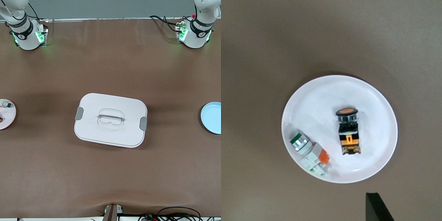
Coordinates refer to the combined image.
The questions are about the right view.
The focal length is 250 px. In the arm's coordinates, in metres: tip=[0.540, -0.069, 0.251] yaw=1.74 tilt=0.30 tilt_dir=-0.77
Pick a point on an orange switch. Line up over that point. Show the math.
Orange switch: pixel (347, 129)
Spot straight below the gripper: (338, 100)
Gap right in the picture ≈ 0.017 m
Gap up in the picture ≈ -0.036 m
Picture right, in the arm's axes = (cos(yaw), sin(yaw)) = (cos(1.74), sin(1.74)) = (-0.168, 0.986)
Picture up, in the arm's axes = (-sin(yaw), cos(yaw)) = (-0.986, -0.168)
Move = gap right × picture right + gap up × picture up = 0.017 × (-0.168, 0.986) + (-0.036) × (-0.986, -0.168) = (0.033, 0.023) m
New position = tip + move = (0.540, -0.069) + (0.033, 0.023) = (0.573, -0.046) m
Length of the move = √(0.033² + 0.023²) = 0.040 m
Lined up already (within 0.02 m)? 0.040 ≥ 0.02, so no
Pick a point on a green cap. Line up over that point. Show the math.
Green cap: pixel (307, 152)
Spot straight below the gripper: (338, 100)
Gap right in the picture ≈ -0.046 m
Gap up in the picture ≈ -0.086 m
Picture right, in the arm's axes = (cos(yaw), sin(yaw)) = (cos(1.74), sin(1.74)) = (-0.168, 0.986)
Picture up, in the arm's axes = (-sin(yaw), cos(yaw)) = (-0.986, -0.168)
Move = gap right × picture right + gap up × picture up = -0.046 × (-0.168, 0.986) + (-0.086) × (-0.986, -0.168) = (0.093, -0.031) m
New position = tip + move = (0.540, -0.069) + (0.093, -0.031) = (0.633, -0.100) m
Length of the move = √(0.093² + (-0.031)²) = 0.098 m
Lined up already (within 0.02 m)? 0.098 ≥ 0.02, so no
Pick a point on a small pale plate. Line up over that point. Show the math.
Small pale plate: pixel (379, 120)
Spot straight below the gripper: (338, 100)
Gap right in the picture ≈ 0.064 m
Gap up in the picture ≈ -0.027 m
Picture right, in the arm's axes = (cos(yaw), sin(yaw)) = (cos(1.74), sin(1.74)) = (-0.168, 0.986)
Picture up, in the arm's axes = (-sin(yaw), cos(yaw)) = (-0.986, -0.168)
Move = gap right × picture right + gap up × picture up = 0.064 × (-0.168, 0.986) + (-0.027) × (-0.986, -0.168) = (0.016, 0.068) m
New position = tip + move = (0.540, -0.069) + (0.016, 0.068) = (0.556, -0.001) m
Length of the move = √(0.016² + 0.068²) = 0.070 m
Lined up already (within 0.02 m)? 0.070 ≥ 0.02, so no
